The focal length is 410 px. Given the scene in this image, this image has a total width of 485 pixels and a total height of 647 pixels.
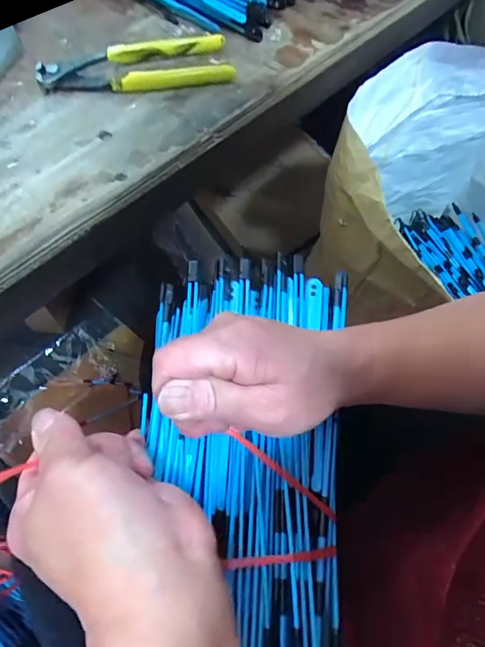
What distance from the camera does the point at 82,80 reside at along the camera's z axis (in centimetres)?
35.5

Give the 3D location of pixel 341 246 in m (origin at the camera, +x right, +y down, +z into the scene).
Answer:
(0.109, -0.086, 0.449)

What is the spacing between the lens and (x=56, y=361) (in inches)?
43.24

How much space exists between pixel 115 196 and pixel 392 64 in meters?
0.314

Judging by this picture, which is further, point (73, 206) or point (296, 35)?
point (296, 35)

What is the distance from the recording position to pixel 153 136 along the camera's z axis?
12.60 inches

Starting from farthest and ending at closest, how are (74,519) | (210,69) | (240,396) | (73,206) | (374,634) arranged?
1. (210,69)
2. (73,206)
3. (374,634)
4. (240,396)
5. (74,519)

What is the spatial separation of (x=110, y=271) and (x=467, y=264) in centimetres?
88.7

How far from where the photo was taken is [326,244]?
18.69 inches

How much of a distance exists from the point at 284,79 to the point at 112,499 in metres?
0.363

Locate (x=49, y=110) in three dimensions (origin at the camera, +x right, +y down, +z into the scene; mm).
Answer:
(-162, -180, 343)

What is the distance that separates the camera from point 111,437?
216 millimetres

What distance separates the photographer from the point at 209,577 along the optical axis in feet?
0.514

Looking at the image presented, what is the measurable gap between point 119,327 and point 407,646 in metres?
1.064

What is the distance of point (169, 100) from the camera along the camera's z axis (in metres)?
0.349

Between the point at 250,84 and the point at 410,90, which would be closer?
the point at 250,84

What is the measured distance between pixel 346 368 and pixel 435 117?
471 millimetres

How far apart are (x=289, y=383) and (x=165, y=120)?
0.854 feet

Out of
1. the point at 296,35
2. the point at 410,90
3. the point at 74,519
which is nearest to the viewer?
the point at 74,519

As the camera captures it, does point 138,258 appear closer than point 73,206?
No

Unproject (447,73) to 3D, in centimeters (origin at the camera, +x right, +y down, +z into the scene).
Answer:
(23.5, -28.6, 46.5)

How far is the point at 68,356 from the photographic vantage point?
1.109 metres

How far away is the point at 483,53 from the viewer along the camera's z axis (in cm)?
43.9
